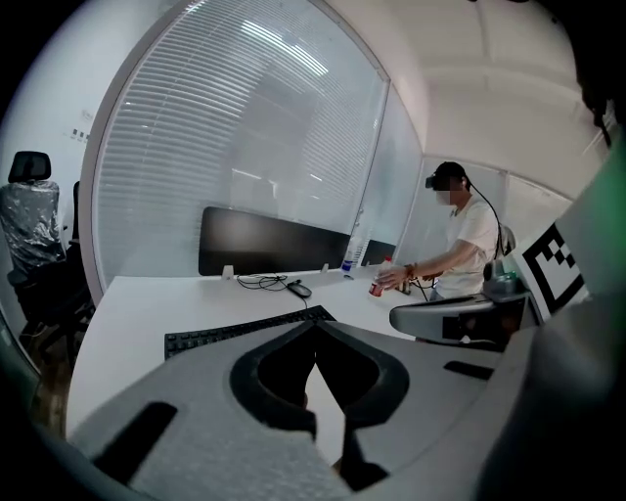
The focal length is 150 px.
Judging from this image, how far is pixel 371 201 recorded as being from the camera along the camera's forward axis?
1.025 metres

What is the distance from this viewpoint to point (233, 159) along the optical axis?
1.355 ft

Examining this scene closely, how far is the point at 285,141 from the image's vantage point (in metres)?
0.501

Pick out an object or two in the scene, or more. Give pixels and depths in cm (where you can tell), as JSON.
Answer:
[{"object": "keyboard", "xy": [236, 334]}, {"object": "mouse", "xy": [298, 291], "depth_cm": 56.4}]

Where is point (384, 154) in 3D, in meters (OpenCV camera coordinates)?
(0.550, -0.747, 0.962)

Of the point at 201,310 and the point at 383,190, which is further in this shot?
the point at 383,190

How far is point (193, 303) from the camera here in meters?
0.329

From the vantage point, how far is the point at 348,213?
909mm

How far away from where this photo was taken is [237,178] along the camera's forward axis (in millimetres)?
447

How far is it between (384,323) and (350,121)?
1025mm

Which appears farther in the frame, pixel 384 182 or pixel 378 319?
pixel 384 182

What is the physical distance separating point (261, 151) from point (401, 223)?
1.803m

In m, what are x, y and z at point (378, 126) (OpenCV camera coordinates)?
(0.452, -0.873, 0.812)

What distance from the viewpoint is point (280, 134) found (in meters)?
0.479

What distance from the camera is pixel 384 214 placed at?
4.147 feet

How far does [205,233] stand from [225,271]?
0.155 metres

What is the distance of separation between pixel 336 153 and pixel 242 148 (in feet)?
1.573
